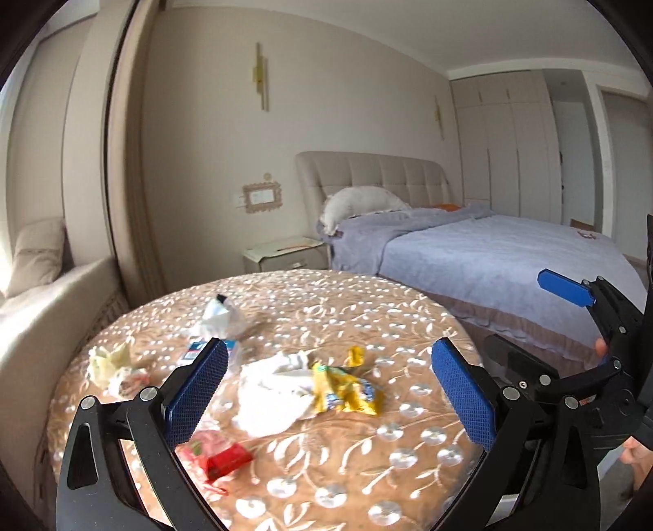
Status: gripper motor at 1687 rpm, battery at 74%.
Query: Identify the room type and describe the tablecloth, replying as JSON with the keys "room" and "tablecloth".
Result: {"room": "bedroom", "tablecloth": "tan with a white floral pattern"}
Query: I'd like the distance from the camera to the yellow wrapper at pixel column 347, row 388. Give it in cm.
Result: I'd say 24 centimetres.
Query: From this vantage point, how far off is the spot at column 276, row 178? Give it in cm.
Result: It's roughly 165 centimetres from the lens.
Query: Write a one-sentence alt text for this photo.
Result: A robotic gripper reaches toward crumpled wrappers and tissue on a round table in a bedroom.
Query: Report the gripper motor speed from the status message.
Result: 1687 rpm
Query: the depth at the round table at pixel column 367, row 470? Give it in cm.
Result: Around 17 centimetres.
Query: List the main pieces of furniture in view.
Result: Bed, nightstand, round table, sofa or armchair, wardrobe
